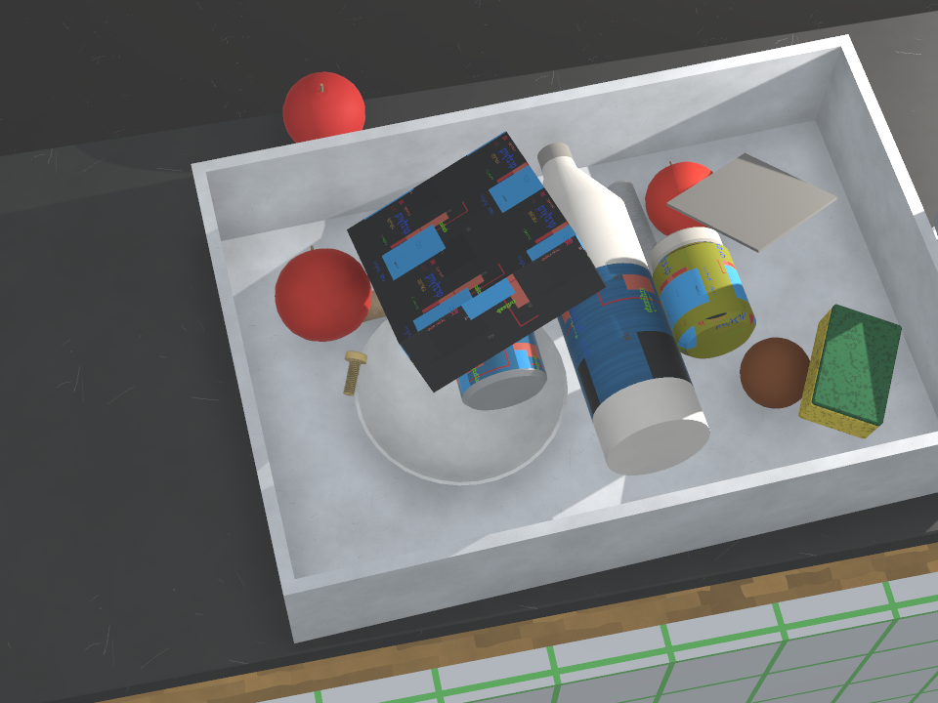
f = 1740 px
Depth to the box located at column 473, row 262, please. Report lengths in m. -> 1.36 meters
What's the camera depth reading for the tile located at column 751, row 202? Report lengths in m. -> 1.52 meters
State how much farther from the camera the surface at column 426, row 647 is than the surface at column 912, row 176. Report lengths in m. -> 0.50 meters
